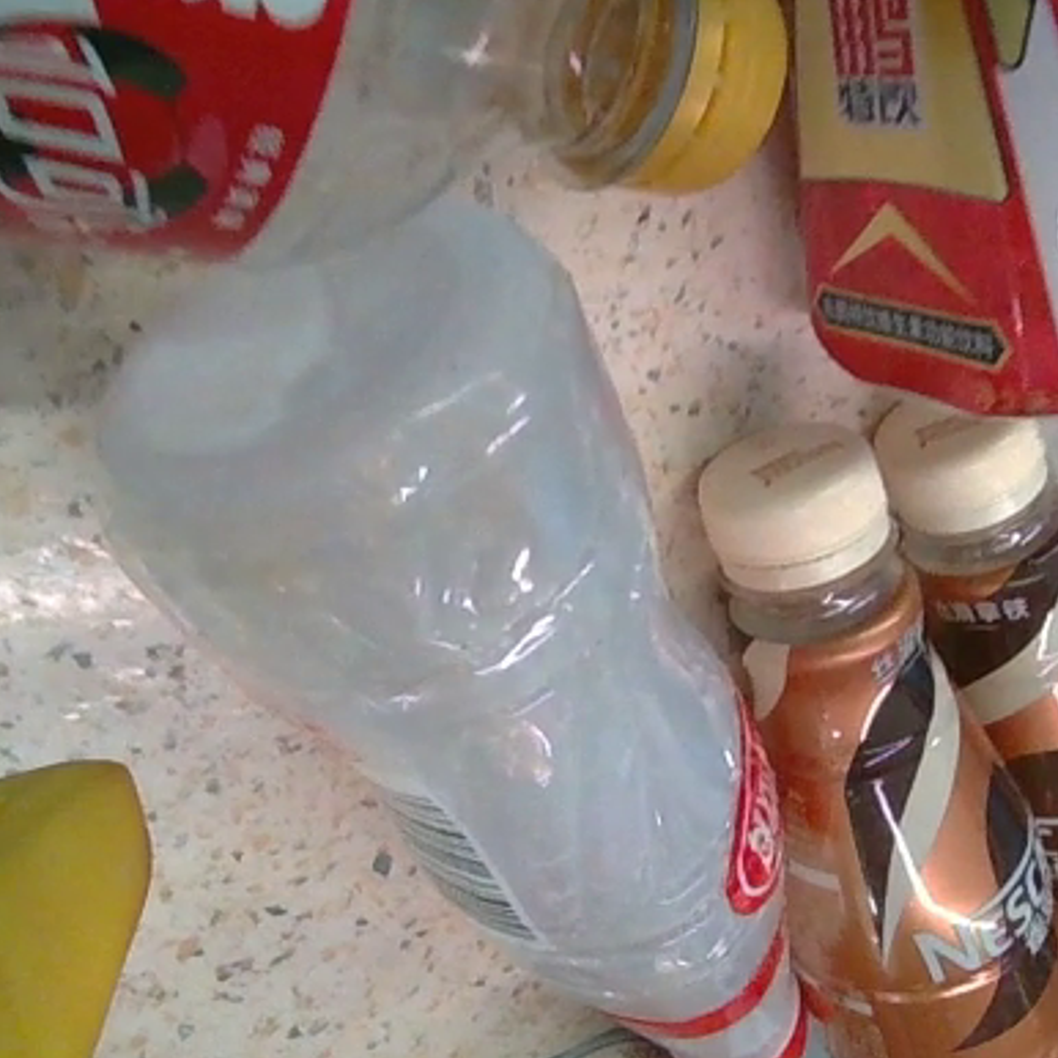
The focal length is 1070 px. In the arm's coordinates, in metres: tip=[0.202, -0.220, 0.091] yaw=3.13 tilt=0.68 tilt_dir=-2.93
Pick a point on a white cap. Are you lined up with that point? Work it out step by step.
White cap: at (793, 502)
Spot straight below the gripper: (460, 685)
Error right in the picture ≈ 0.075 m
Error up in the picture ≈ -0.005 m (measured in the arm's xy plane; from this camera angle, the point appears above the landing spot)
Picture right, in the arm's axes = (cos(yaw), sin(yaw)) = (cos(3.13), sin(3.13)) = (-1.000, 0.012)
Picture up, in the arm's axes = (-sin(yaw), cos(yaw)) = (-0.012, -1.000)
Move = error right · picture right + error up · picture up = 0.075 · (-1.000, 0.012) + (-0.005) · (-0.012, -1.000) = (-0.075, 0.006) m
Target = tip + move = (0.202, -0.220) + (-0.075, 0.006) = (0.127, -0.214) m
Length of the move = √((-0.075)² + 0.006²) = 0.075 m
Lined up (within 0.02 m)? 0.075 ≥ 0.02, so no
